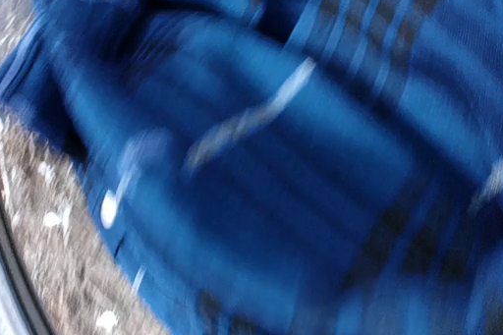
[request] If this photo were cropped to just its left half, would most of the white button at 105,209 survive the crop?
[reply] yes
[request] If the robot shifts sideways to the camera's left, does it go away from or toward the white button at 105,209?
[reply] toward
